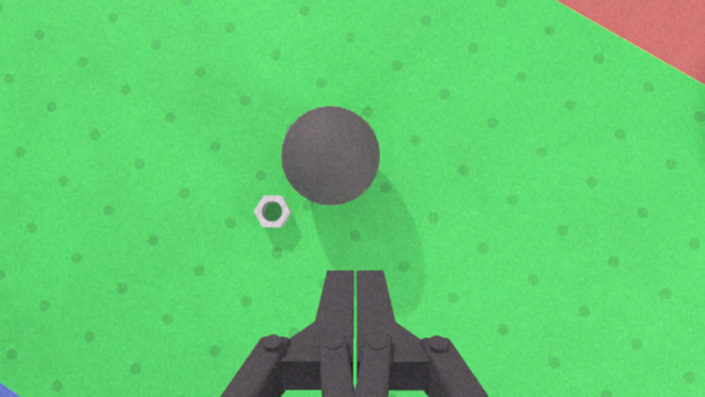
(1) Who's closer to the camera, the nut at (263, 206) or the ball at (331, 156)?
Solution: The ball is closest.
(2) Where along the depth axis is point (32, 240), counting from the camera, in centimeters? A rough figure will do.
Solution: 28 centimeters.
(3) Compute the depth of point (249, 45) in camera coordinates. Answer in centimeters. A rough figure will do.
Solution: 29 centimeters from the camera.
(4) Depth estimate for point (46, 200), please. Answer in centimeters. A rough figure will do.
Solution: Maybe 29 centimeters.
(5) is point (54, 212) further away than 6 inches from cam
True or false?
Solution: true
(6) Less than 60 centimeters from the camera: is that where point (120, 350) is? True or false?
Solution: true
